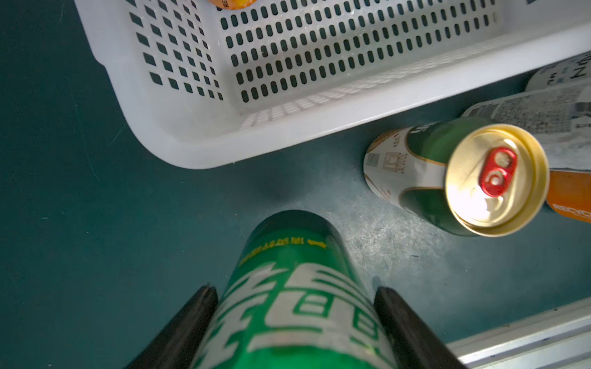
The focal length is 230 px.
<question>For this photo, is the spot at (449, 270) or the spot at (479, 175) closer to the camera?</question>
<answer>The spot at (479, 175) is closer to the camera.</answer>
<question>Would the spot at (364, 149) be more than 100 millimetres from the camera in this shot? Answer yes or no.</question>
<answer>Yes.</answer>
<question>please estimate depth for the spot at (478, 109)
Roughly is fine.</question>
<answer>Estimated at 199 millimetres.</answer>
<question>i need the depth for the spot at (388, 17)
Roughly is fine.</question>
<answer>It's 205 millimetres away.</answer>
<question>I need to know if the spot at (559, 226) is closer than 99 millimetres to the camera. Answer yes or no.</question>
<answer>No.</answer>
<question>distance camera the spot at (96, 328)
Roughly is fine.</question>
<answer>The camera is 241 millimetres from the spot at (96, 328).</answer>
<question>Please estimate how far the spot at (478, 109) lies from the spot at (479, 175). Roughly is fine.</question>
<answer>Best guess: 123 millimetres.</answer>
